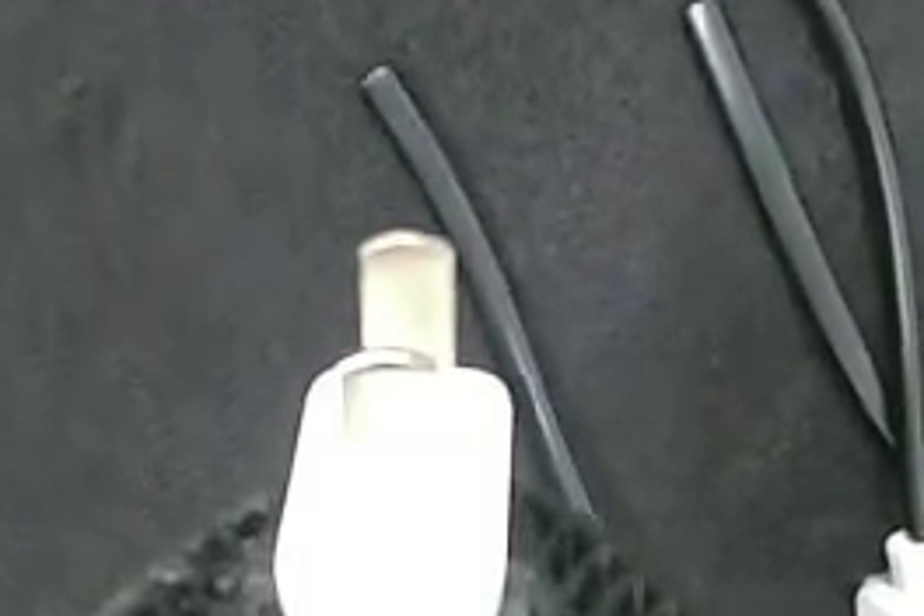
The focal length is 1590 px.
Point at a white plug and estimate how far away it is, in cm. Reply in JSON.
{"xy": [393, 502], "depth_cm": 12.0}
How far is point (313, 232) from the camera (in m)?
0.204
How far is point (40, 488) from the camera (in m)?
0.202
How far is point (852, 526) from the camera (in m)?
0.234
